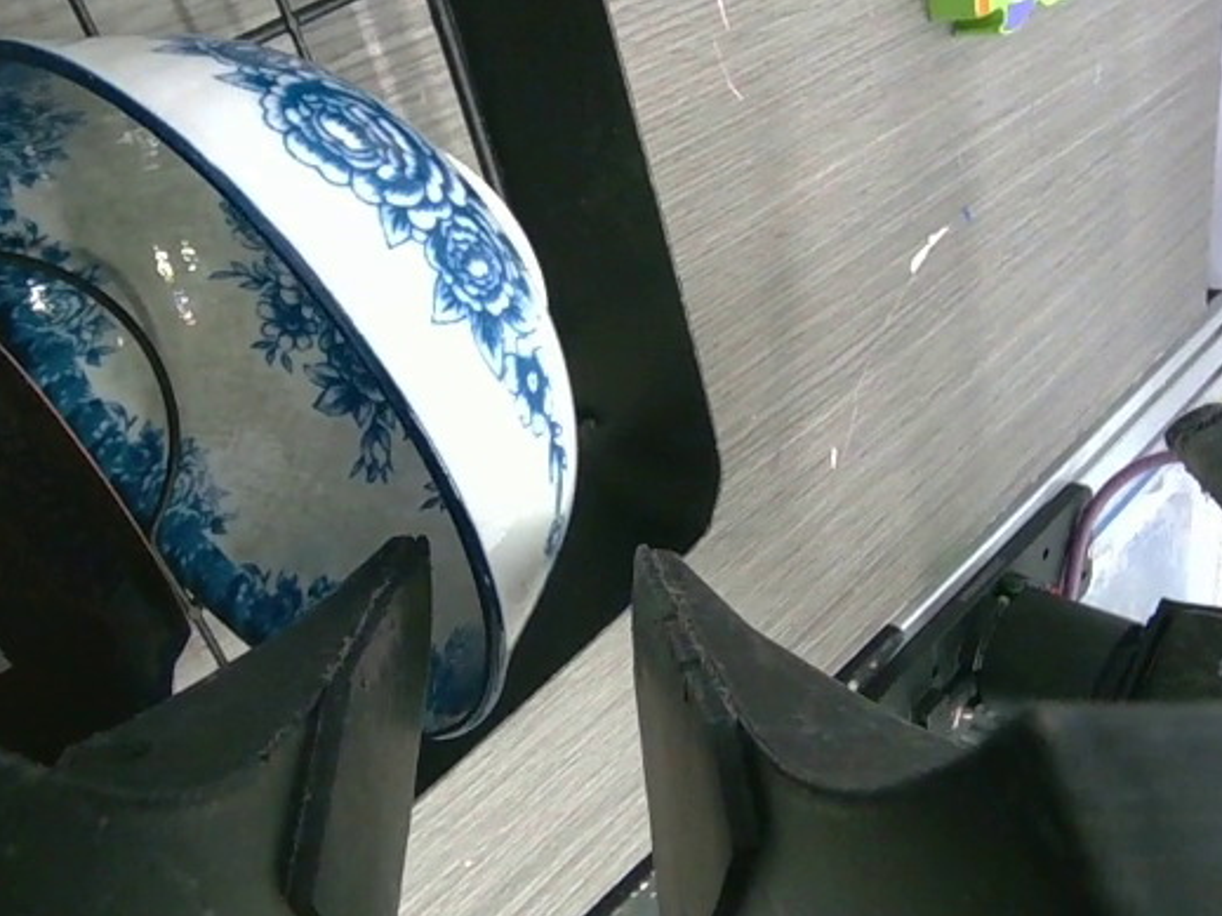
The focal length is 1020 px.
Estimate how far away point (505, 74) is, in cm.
21.7
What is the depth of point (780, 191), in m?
0.327
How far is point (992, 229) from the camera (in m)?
0.419
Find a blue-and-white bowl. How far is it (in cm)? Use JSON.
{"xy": [297, 163], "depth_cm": 10.9}
